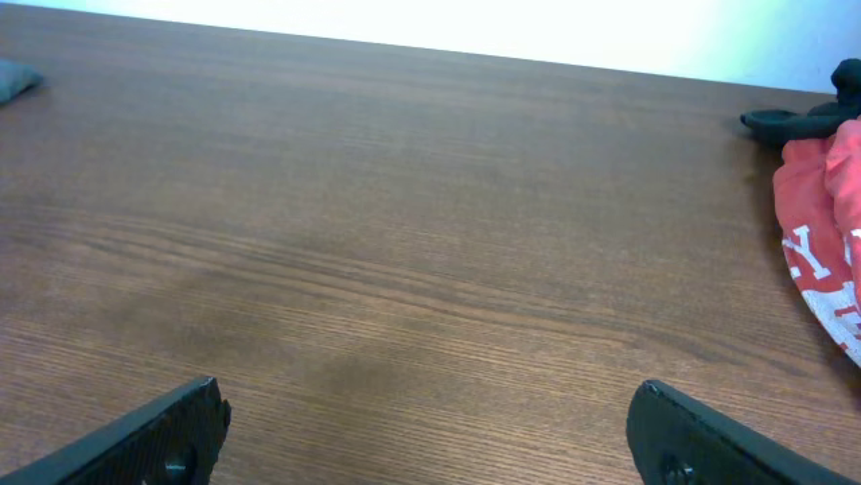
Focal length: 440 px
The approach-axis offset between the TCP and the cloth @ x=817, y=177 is 257 millimeters.
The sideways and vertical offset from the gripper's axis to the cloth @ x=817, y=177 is 302 millimeters right and 23 millimeters down.
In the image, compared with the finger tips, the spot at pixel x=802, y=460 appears lower.
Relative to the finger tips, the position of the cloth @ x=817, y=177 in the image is higher.
